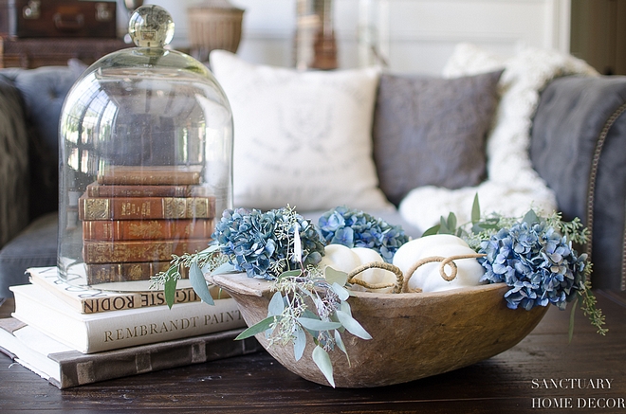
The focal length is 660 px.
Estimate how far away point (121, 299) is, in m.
0.737
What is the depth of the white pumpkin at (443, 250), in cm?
65.7
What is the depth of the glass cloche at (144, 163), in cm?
83.9
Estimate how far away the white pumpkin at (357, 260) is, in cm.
65.0
